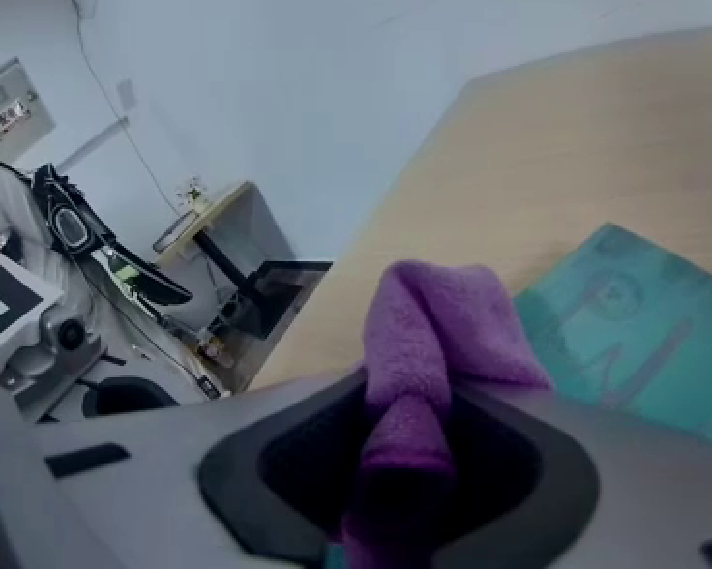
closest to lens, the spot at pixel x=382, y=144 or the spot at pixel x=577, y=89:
the spot at pixel x=577, y=89
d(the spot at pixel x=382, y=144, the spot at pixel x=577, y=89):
66.7 cm
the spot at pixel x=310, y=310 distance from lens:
29.6 cm
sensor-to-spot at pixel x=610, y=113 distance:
22.1 cm
